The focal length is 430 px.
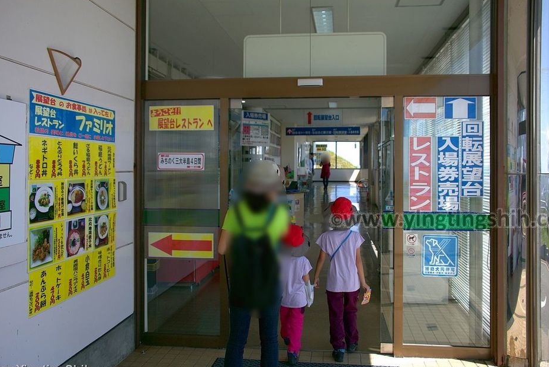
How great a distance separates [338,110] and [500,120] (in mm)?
7255

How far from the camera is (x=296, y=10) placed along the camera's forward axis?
4.26m

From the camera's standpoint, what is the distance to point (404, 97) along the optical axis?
3.88 metres

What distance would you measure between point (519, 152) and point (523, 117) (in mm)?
291

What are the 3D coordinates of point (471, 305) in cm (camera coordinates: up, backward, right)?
(-113, -395, 182)

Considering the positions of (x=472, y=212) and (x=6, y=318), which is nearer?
(x=6, y=318)

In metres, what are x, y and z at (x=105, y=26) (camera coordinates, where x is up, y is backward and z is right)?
(1.28, -3.54, -1.38)

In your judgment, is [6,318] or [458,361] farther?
[458,361]

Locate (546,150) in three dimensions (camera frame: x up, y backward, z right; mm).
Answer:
(265, -3408, 2175)

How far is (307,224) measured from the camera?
11.5 m

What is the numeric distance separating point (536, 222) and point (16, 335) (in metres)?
3.84

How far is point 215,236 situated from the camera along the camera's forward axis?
13.3 feet

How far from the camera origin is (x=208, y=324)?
13.8 feet

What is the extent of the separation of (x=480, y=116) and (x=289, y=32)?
1917mm

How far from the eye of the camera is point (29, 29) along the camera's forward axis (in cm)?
268

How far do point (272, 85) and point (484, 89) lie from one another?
6.19 feet

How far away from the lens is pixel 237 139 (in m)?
4.23

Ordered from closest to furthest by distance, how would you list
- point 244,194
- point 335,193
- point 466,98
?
point 244,194
point 466,98
point 335,193

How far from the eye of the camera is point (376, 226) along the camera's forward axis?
13.7ft

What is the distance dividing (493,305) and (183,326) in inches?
113

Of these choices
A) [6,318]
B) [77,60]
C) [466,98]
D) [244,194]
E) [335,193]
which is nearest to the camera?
[244,194]

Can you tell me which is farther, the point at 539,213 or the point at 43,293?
the point at 539,213

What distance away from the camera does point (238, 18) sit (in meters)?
4.44
